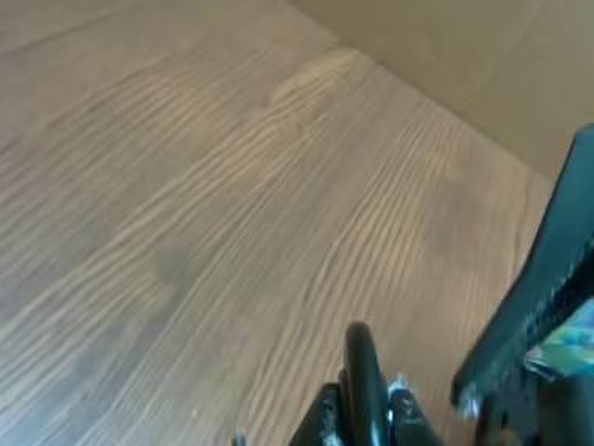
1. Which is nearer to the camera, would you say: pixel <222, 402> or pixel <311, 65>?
pixel <222, 402>
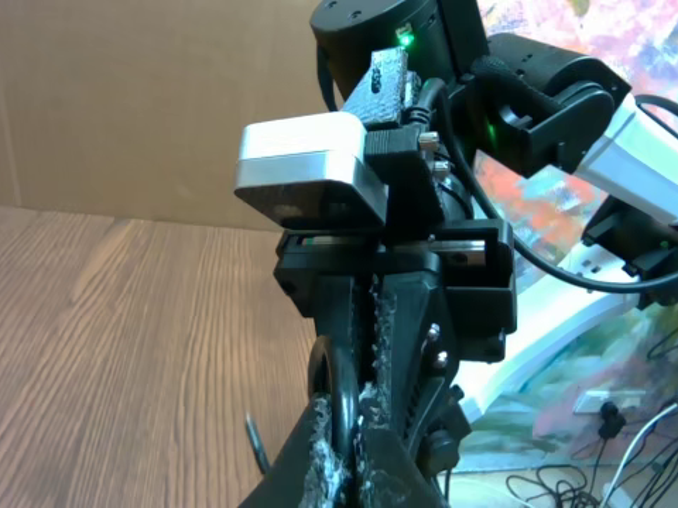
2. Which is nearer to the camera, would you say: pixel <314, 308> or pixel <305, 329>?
pixel <314, 308>
